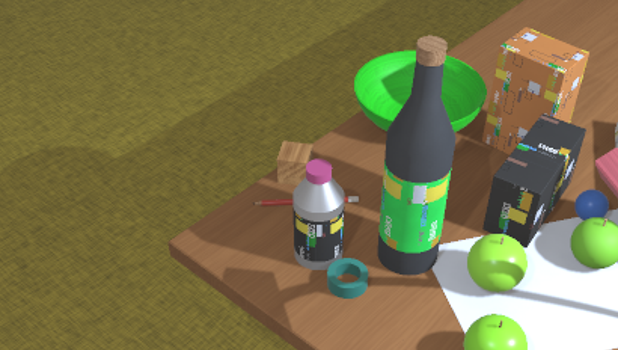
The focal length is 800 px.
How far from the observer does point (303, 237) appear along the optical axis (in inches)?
37.62

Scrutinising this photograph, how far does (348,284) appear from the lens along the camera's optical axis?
94.1 centimetres

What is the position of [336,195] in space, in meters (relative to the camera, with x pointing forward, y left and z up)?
(0.929, -0.032, -0.024)

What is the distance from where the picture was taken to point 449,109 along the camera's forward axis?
1228 millimetres

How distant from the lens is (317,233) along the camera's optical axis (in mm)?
943

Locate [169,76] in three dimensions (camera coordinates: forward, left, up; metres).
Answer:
(2.630, 0.448, 0.315)

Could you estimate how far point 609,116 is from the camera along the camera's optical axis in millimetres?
1225

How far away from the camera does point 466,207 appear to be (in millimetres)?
1071

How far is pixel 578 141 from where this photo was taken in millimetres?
1028

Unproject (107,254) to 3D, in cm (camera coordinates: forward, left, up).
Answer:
(202.4, 50.7, -20.0)

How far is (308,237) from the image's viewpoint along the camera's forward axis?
95.1 cm

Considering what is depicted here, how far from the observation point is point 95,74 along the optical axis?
263.7 centimetres
